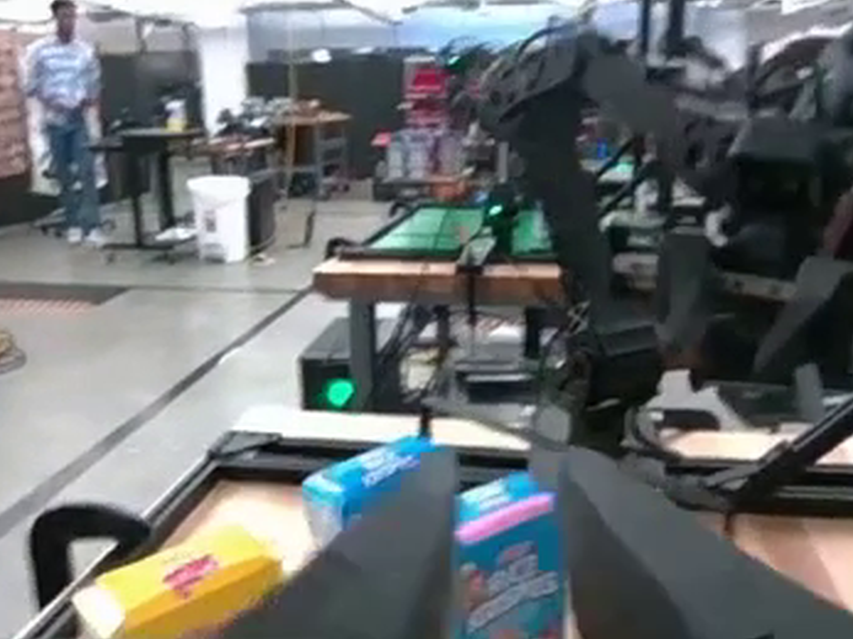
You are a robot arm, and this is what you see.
Input: How far does the hand have to reach forward to get level with the blue cereal box at (x=345, y=490)?
A. 66 millimetres
B. 131 millimetres
C. 259 millimetres
D. 513 millimetres
Output: C
Input: How far is the blue cereal box at (x=345, y=490) displaced sideways from the gripper fingers?
A. right by 62 millimetres
B. left by 62 millimetres
Output: B
Input: What up/down adjustment of the end effector, in its own frame, centers it on the blue cereal box at (x=345, y=490)?
A. up by 149 millimetres
B. down by 149 millimetres
Output: B
